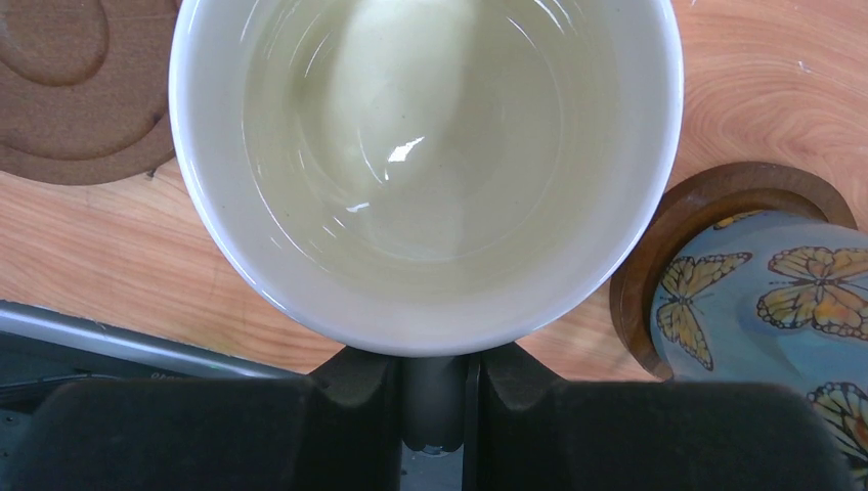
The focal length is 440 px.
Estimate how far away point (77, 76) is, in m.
0.149
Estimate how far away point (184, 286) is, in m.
0.184
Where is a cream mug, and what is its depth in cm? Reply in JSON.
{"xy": [426, 142], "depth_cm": 14.6}
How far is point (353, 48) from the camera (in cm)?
13.4
